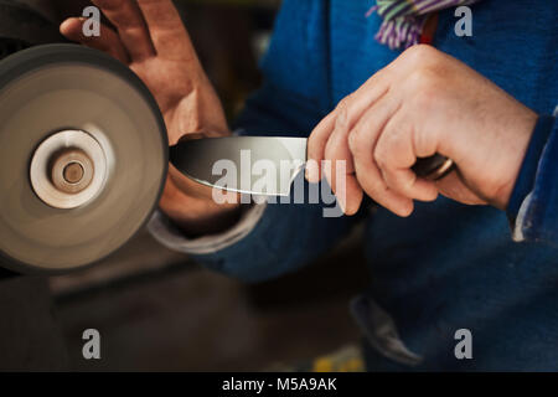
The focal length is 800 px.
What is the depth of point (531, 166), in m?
0.49
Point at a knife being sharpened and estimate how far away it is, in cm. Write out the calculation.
Pixel: (262, 161)
Endpoints: (170, 159), (453, 166)
Apparent size = sqrt((453 - 170)^2 + (166 - 159)^2) = 283 px
Actual size: about 20.0 cm
Depth = focal length * actual size / apparent size = 800 * 20.0 / 283 = 56.5 cm
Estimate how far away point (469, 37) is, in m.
0.60
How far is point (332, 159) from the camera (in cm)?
54.2
